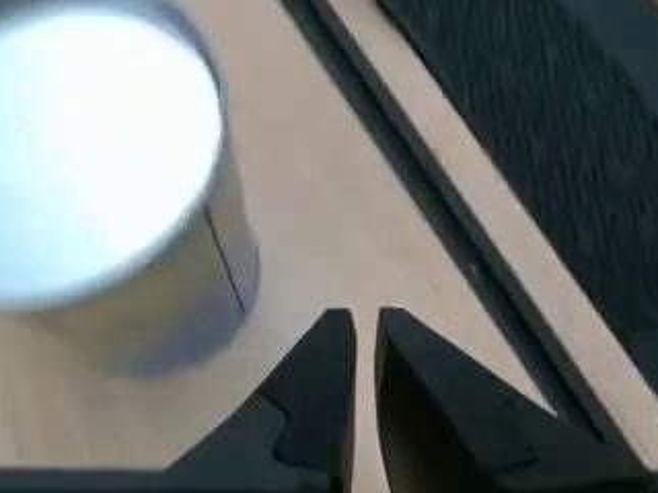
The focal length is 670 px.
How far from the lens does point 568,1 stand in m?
0.610

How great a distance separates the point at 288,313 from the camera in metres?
0.197

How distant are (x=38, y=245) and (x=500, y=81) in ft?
1.725

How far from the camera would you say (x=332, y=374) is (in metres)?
0.079

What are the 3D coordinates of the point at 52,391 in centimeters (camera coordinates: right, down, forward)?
(-8.0, 4.2, 18.8)

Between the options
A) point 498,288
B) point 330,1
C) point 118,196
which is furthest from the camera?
point 330,1

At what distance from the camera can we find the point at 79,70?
127 mm

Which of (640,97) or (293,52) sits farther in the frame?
(640,97)

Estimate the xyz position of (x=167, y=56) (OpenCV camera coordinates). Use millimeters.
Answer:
(-32, -37, 128)

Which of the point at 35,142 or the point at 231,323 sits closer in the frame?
the point at 35,142

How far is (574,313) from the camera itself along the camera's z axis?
0.701ft

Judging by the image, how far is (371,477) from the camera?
0.184 m

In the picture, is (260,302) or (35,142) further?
(260,302)

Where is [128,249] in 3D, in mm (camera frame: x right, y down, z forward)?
(-36, 1, 116)

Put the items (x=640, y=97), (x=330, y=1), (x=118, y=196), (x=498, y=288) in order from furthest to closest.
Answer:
(x=640, y=97) > (x=330, y=1) > (x=498, y=288) > (x=118, y=196)

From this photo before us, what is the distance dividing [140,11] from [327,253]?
95 millimetres

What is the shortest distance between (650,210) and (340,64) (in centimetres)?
40.7

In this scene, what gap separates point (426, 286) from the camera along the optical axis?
20.0 cm

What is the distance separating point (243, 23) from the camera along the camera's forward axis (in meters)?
0.225

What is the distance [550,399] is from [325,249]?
7.8 centimetres

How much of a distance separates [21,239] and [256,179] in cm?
10.1

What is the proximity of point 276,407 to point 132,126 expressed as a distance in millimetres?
74

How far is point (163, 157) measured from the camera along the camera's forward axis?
0.400 feet
